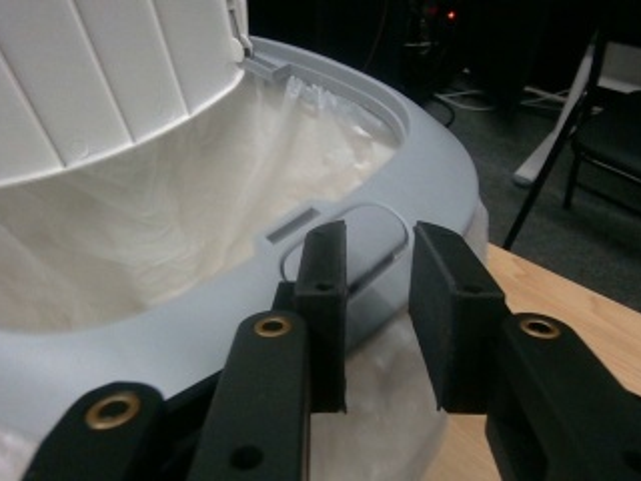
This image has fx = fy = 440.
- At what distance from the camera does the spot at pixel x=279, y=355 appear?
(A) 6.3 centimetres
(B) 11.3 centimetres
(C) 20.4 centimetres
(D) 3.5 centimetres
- (A) 6.3 centimetres
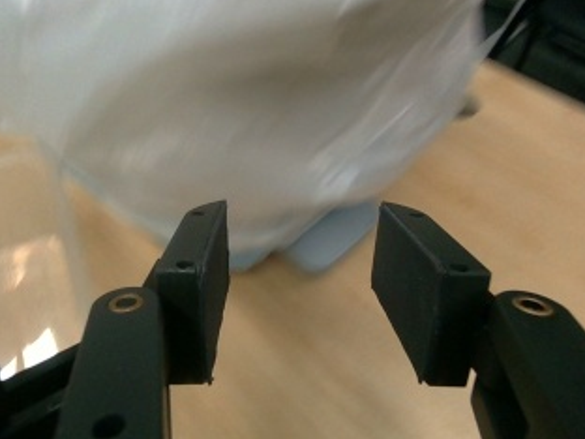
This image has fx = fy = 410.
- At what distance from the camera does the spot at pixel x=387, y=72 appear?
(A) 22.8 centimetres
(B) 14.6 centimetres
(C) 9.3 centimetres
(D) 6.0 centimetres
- (B) 14.6 centimetres
